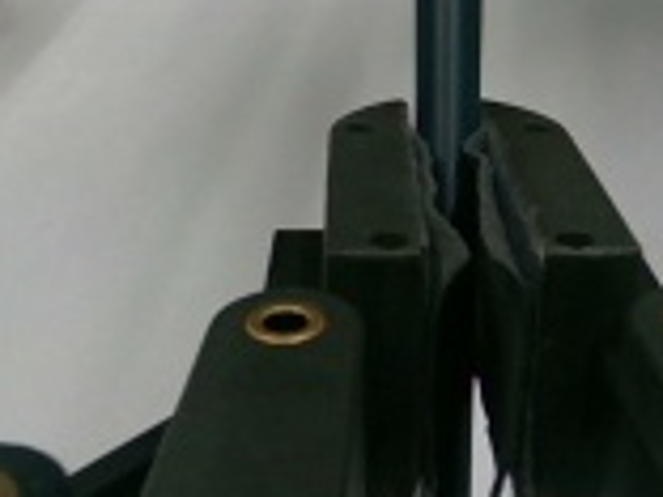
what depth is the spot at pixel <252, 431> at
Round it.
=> Estimated at 7 cm.
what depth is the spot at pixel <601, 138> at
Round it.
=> Estimated at 25 cm.
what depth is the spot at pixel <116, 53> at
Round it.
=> Estimated at 30 cm.
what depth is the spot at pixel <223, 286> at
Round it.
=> Estimated at 22 cm.
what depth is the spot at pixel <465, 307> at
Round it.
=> Estimated at 9 cm.
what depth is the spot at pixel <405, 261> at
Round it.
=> Estimated at 8 cm.
